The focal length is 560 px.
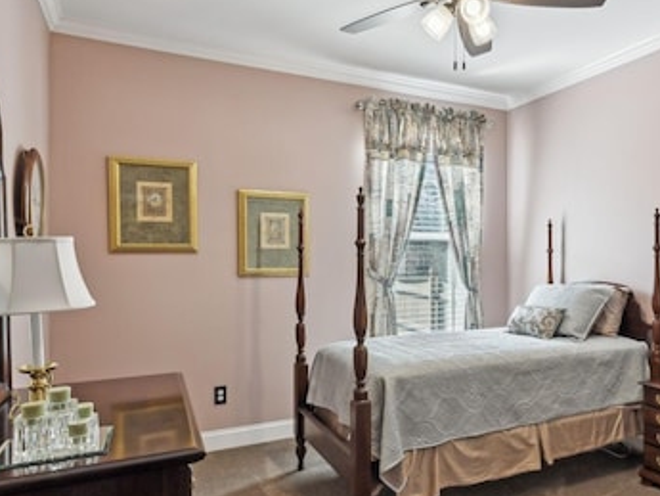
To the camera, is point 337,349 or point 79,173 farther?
point 79,173

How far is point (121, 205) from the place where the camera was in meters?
3.86

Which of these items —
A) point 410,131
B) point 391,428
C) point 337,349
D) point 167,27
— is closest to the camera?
point 391,428

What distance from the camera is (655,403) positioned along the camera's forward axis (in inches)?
111

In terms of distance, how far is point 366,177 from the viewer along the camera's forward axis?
14.2 feet

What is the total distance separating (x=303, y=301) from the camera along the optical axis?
3.61m

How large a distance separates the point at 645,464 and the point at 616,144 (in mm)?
2137

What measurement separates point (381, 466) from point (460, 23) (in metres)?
2.08

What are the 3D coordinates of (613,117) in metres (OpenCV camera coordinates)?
(2.01, -0.93, 3.69)

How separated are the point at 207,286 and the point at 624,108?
3129mm

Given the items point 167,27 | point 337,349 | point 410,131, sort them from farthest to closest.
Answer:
point 410,131 > point 167,27 > point 337,349

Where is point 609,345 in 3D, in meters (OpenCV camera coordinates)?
(1.72, 0.60, 3.15)

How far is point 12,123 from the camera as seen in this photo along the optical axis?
267cm

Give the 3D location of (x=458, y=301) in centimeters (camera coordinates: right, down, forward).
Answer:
(112, 46, 466)

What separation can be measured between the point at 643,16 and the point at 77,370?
4.05 meters

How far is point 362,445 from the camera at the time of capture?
2.56m

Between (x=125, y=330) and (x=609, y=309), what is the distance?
316cm

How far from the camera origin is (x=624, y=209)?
3.56 meters

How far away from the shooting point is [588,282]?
149 inches

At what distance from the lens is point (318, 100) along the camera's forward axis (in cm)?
429

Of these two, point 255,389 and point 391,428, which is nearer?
point 391,428

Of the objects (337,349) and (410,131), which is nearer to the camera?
(337,349)

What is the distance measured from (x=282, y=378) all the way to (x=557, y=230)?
7.91 feet
